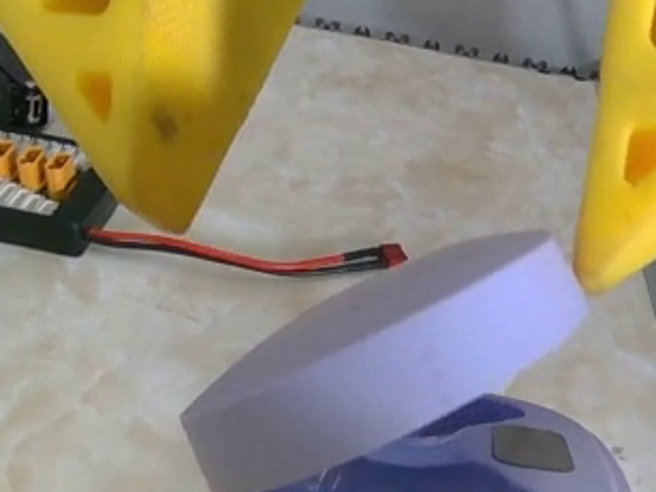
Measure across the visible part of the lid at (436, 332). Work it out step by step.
Real size ≈ 3.7 cm
Edge pixels: (193, 447), (569, 271)
Size in the image = √((569 − 193)² + (447 − 271)²) = 415 px
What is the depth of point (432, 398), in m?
0.065
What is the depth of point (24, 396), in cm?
31.3
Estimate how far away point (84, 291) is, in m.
0.362
